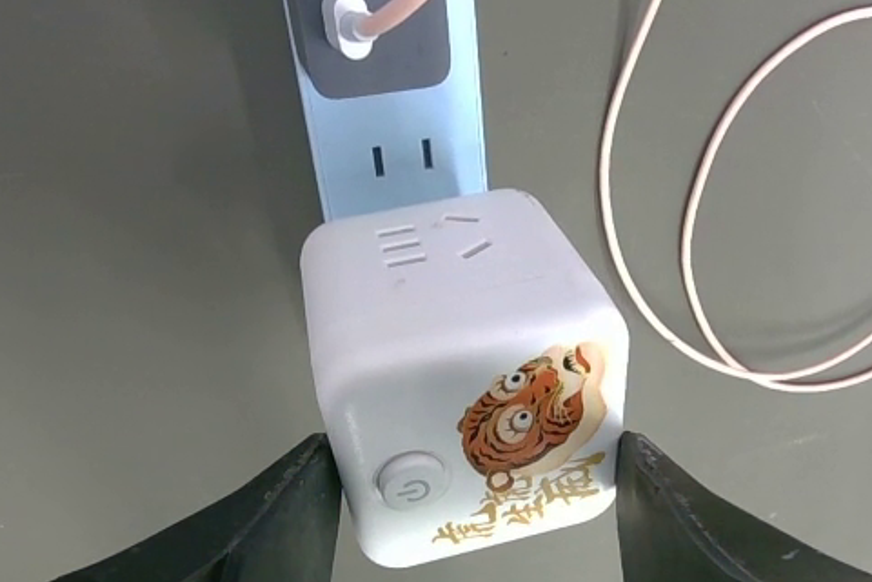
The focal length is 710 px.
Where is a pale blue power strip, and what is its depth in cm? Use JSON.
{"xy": [400, 124], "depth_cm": 17.5}
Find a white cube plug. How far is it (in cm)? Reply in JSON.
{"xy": [456, 379], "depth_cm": 12.2}
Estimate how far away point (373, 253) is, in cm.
14.2
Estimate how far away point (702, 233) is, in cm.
24.9
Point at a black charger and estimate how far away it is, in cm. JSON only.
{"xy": [404, 59], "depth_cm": 13.7}
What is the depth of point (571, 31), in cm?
20.3
